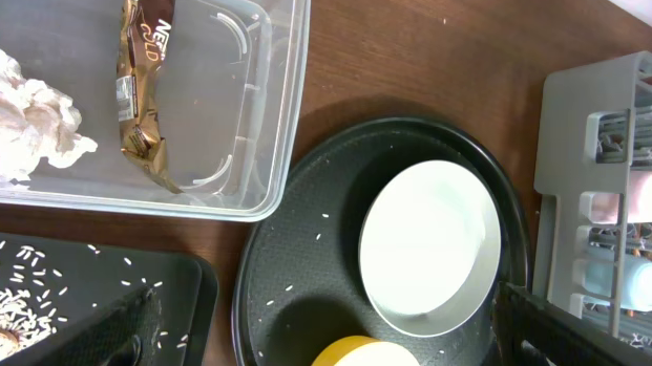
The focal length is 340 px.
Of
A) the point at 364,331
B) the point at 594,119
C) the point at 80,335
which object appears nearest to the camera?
the point at 80,335

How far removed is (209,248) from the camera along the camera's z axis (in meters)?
0.291

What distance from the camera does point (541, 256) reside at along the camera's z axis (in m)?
0.434

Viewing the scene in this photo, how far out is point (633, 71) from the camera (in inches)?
14.78

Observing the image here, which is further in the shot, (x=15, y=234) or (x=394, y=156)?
(x=394, y=156)

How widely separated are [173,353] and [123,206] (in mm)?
127

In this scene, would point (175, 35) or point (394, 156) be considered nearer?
point (175, 35)

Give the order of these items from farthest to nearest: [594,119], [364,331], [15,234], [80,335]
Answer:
[594,119], [364,331], [15,234], [80,335]

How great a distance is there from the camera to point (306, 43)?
0.713 ft

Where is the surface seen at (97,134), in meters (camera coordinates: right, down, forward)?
(-0.172, -0.036, 0.255)

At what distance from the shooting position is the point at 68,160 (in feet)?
0.733

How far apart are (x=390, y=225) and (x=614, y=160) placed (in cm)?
27.1

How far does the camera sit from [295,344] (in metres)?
0.319

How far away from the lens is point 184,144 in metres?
0.281

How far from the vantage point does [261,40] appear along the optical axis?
301 mm

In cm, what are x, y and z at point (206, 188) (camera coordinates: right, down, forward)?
(-10.0, 0.4, 28.6)

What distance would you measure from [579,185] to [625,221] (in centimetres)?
6.1

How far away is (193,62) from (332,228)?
0.632ft

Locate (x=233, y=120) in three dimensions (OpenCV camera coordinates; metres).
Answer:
(-0.080, -0.055, 0.297)

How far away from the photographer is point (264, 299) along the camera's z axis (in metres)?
0.306

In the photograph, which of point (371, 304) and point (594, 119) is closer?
point (371, 304)

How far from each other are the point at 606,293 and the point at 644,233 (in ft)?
0.325

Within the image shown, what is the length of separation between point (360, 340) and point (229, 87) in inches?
10.20
